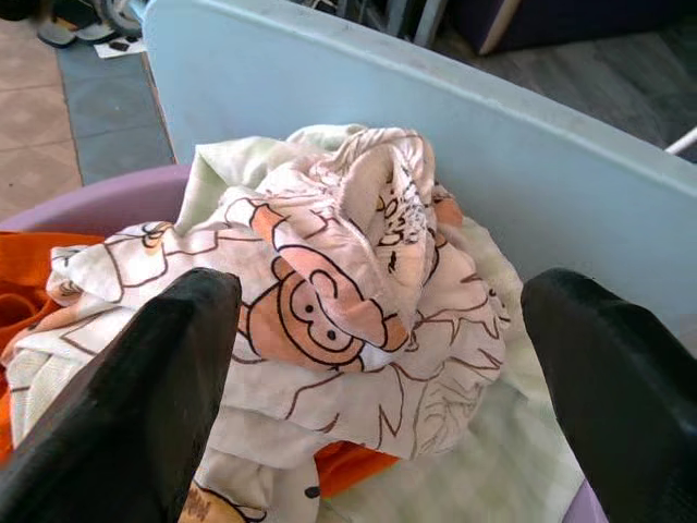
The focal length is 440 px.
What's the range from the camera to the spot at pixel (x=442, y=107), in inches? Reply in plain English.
The distance from the camera to the spot at pixel (x=442, y=107) is 9.4 inches.
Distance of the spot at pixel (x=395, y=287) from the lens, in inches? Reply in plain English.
The range from the camera to the spot at pixel (x=395, y=287) is 6.2 inches.
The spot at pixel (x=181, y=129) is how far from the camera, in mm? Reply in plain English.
The estimated depth of the spot at pixel (x=181, y=129) from the camera is 317 millimeters.
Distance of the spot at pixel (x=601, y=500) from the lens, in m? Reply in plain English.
From the viewpoint of this photo, the spot at pixel (x=601, y=500) is 0.076 meters away.
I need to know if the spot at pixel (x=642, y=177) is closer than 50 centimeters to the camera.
yes
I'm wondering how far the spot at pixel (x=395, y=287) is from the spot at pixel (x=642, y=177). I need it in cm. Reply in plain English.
The segment joining the spot at pixel (x=642, y=177) and the spot at pixel (x=395, y=287) has a length of 16.0 centimeters.
